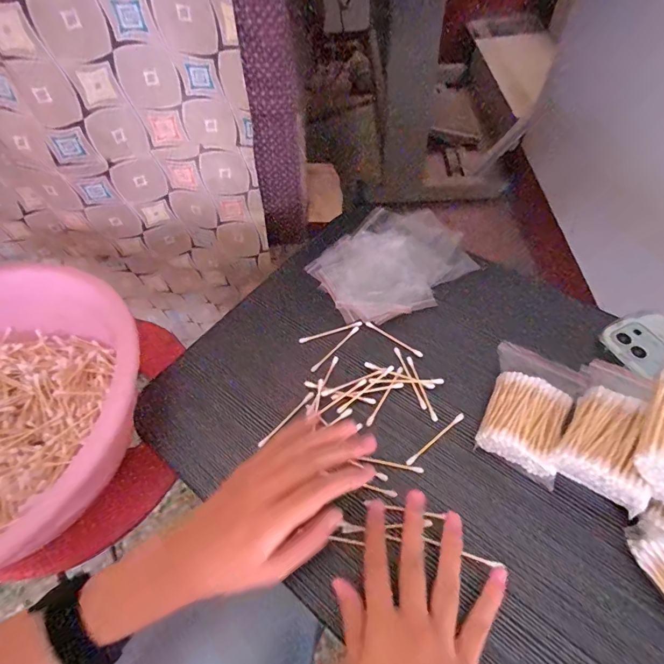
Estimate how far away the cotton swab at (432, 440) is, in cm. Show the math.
Edges: (406, 465), (463, 414)
Physical size ~ 6.8 cm
Size in the image = sqrt((463 - 406)**2 + (465 - 414)**2) = 76 px
Focal length ~ 400 px
Depth = focal length * physical size / size in the image = 400 * 6.8 / 76 = 35.8 cm
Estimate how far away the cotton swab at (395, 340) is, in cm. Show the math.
Edges: (364, 322), (423, 356)
Physical size ~ 7.2 cm
Size in the image = sqrt((423 - 364)**2 + (356 - 322)**2) = 68 px
Depth = focal length * physical size / size in the image = 400 * 7.2 / 68 = 42.4 cm
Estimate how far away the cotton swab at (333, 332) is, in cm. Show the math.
Edges: (298, 341), (362, 322)
Physical size ~ 7.2 cm
Size in the image = sqrt((362 - 298)**2 + (341 - 322)**2) = 67 px
Depth = focal length * physical size / size in the image = 400 * 7.2 / 67 = 43.0 cm
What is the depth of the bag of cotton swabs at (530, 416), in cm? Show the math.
Edges: (555, 361), (519, 471)
Physical size ~ 10.2 cm
Size in the image = sqrt((555 - 519)**2 + (471 - 361)**2) = 116 px
Depth = focal length * physical size / size in the image = 400 * 10.2 / 116 = 35.2 cm
